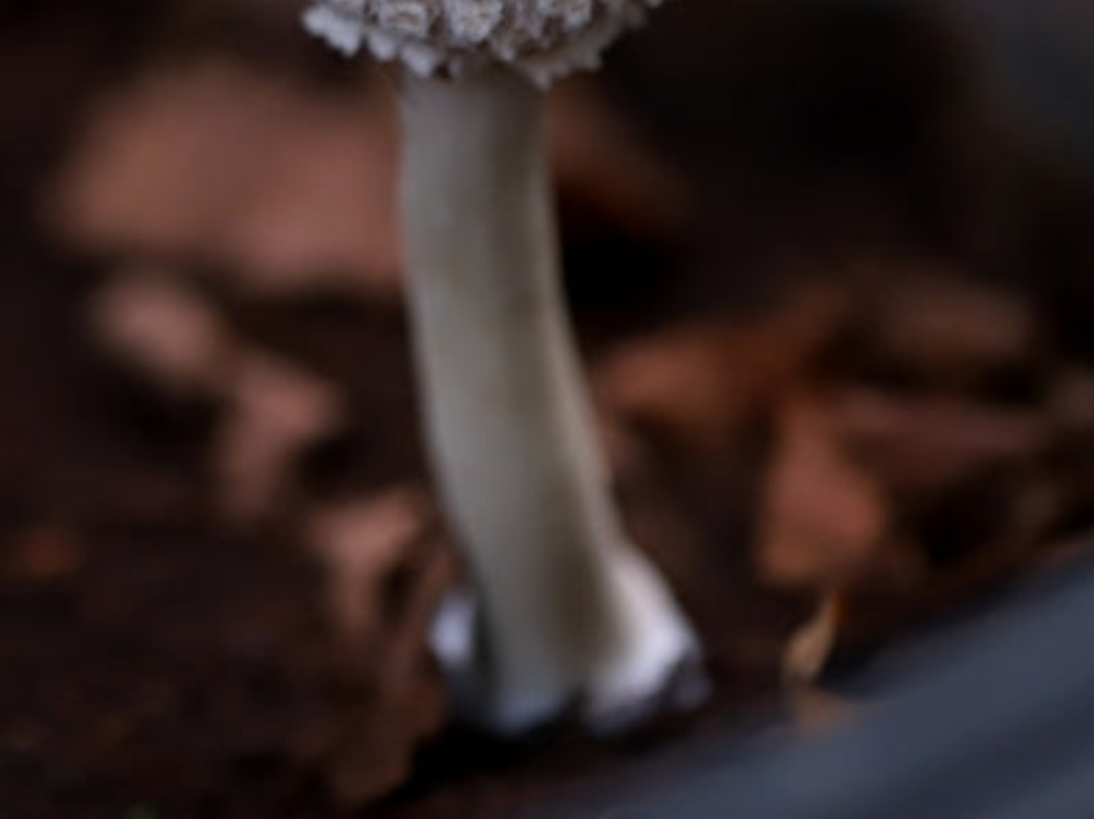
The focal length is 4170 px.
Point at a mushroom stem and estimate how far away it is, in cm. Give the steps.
Pixel: (520, 428)
Edge pixels: (448, 79), (587, 723)
Size in the image = √((587 − 448)² + (723 − 79)²) = 659 px
Actual size ≈ 4.7 cm
Distance = focal length × actual size / size in the image = 4170 × 4.7 / 659 = 29.7 cm
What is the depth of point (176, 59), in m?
0.40
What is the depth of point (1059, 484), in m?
0.33
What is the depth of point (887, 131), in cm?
38.0
